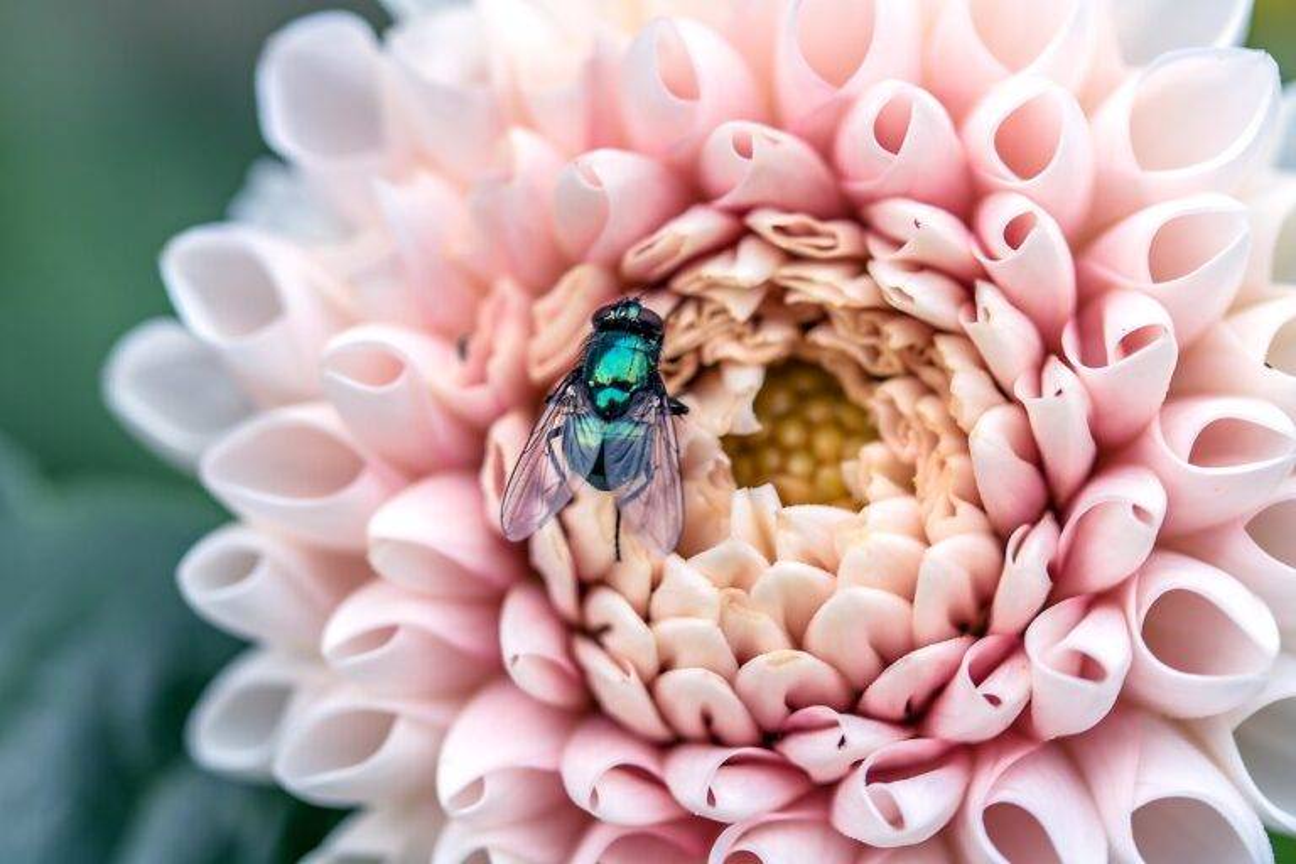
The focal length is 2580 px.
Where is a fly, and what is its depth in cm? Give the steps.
Position in the image: (606, 434)
Edges: (616, 556), (643, 306)
Size in pixels = sqrt((643 - 616)^2 + (556 - 306)^2) = 251 px
Physical size ≈ 1.1 cm
Depth = focal length * physical size / size in pixels = 2580 * 1.1 / 251 = 11.3 cm
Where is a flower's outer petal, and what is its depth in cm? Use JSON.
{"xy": [329, 103], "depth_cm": 11.6}
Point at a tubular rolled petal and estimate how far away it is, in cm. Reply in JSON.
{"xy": [299, 476], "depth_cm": 11.4}
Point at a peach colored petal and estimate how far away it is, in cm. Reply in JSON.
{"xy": [1195, 637], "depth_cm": 10.2}
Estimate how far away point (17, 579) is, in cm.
12.8
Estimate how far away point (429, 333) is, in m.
0.111
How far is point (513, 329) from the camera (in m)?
0.109
